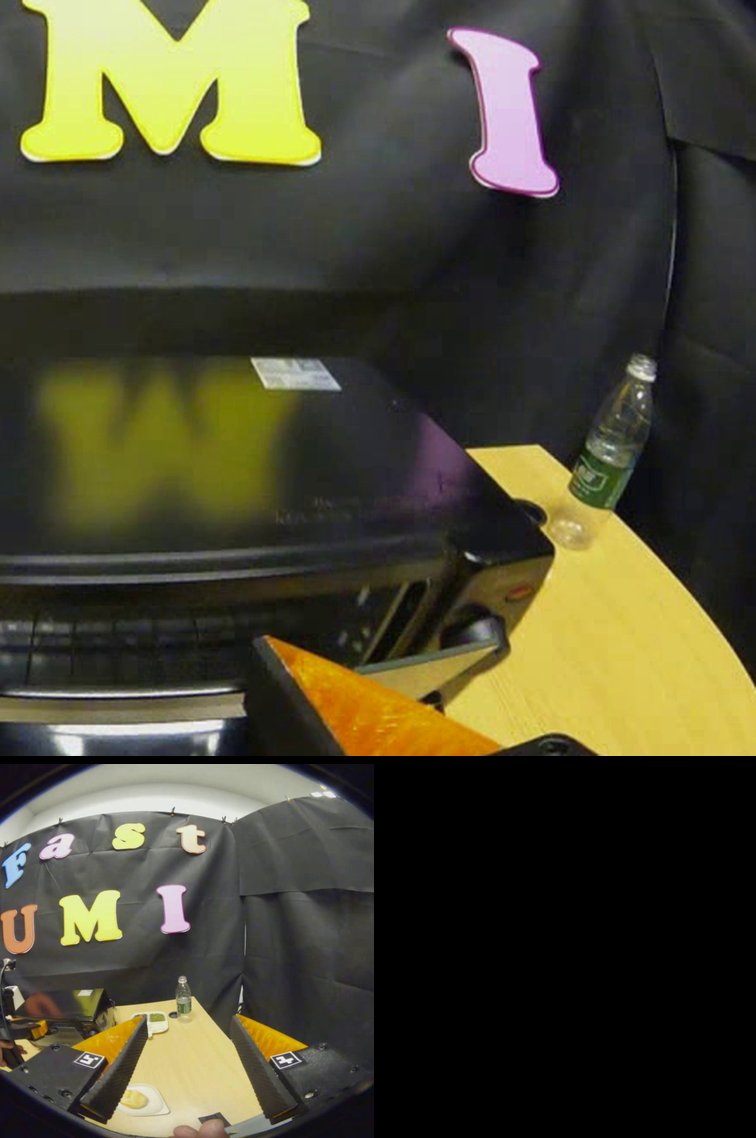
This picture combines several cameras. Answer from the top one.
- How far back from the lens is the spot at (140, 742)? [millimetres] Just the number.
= 195
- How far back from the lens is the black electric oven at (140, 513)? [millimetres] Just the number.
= 167
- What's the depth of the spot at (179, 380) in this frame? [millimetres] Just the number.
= 281
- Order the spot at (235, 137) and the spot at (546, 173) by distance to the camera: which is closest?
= spot at (235, 137)
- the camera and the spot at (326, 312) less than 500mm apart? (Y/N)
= N
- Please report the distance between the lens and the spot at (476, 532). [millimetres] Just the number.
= 203
